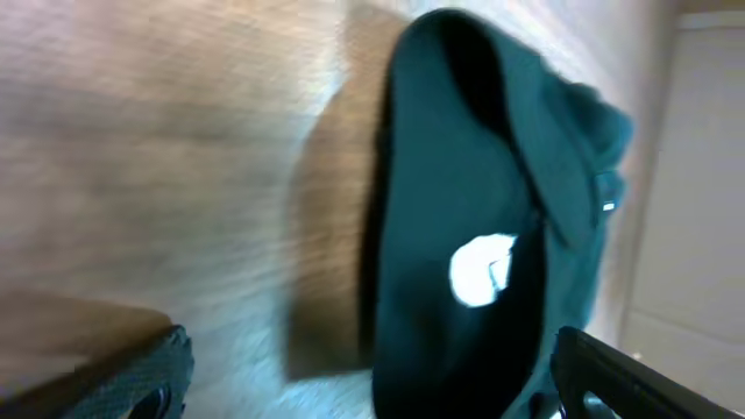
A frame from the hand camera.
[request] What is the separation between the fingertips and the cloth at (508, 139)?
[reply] about 107 mm
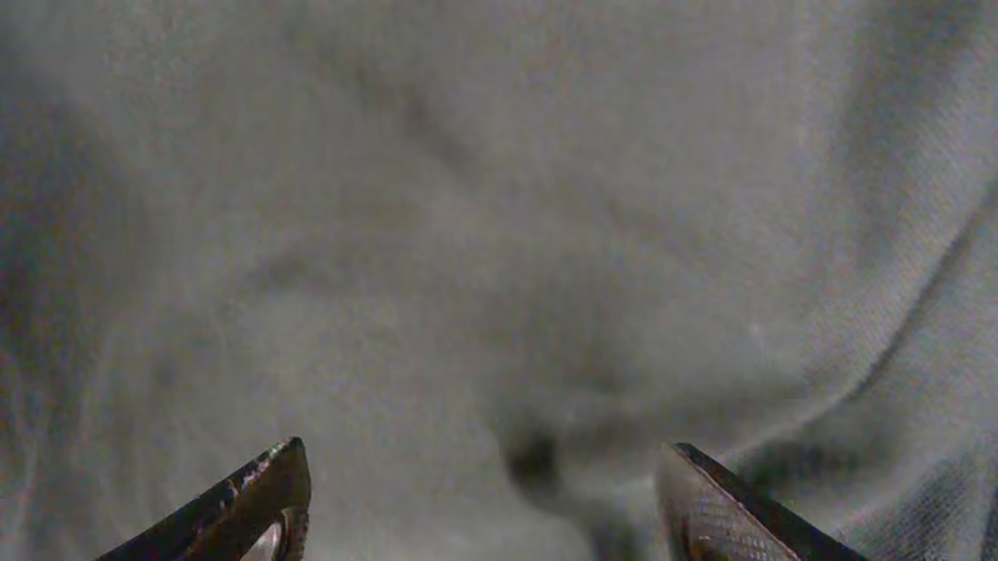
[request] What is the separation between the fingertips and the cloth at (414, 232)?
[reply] about 58 mm
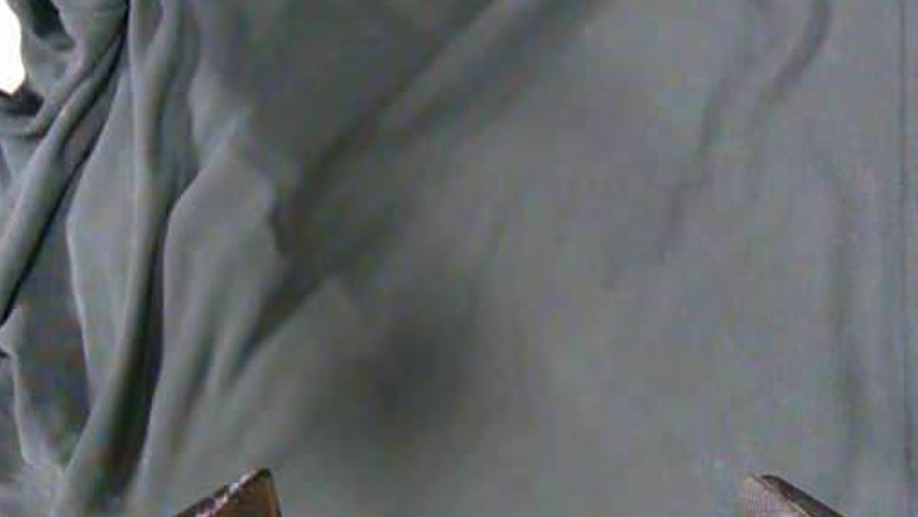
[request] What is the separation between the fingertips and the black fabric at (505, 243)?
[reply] about 167 mm
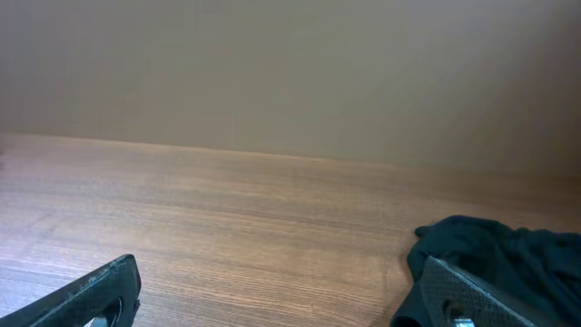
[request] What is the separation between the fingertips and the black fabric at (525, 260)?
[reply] about 320 mm
